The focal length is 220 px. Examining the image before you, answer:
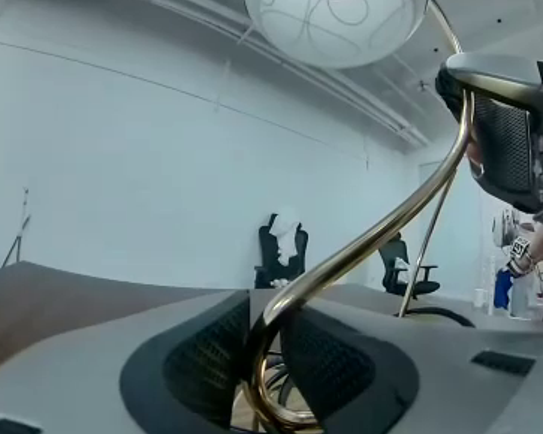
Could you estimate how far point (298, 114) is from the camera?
254.2 centimetres

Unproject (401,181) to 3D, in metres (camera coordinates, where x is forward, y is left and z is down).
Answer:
(3.808, -2.398, -0.579)

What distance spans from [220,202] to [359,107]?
222.8cm

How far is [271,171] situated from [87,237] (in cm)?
180.5

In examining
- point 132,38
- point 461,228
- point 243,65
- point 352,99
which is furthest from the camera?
point 461,228

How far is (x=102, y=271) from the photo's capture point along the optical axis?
157.4 centimetres

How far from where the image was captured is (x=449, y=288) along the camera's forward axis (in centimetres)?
329.9

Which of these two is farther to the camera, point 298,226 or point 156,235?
point 298,226

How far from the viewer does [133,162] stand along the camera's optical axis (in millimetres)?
1658

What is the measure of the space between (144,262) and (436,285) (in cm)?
297.2

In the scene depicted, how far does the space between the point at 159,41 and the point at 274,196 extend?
2002 millimetres

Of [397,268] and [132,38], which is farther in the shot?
[397,268]

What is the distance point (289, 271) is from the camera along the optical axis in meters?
2.125

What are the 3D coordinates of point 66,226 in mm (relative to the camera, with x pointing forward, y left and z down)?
(1411, 1579, 143)

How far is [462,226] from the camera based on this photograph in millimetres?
3174

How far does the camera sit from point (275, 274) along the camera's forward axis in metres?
2.090

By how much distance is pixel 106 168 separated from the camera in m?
1.549

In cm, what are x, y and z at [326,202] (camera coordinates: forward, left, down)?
(277.8, -68.9, -16.7)

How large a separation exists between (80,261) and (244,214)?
148.6 centimetres

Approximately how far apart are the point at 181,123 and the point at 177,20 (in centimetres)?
121.8

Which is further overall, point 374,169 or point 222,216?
point 374,169

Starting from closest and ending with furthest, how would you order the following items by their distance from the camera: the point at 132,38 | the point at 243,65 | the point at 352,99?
the point at 132,38 < the point at 243,65 < the point at 352,99

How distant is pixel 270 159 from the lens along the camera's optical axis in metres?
2.337
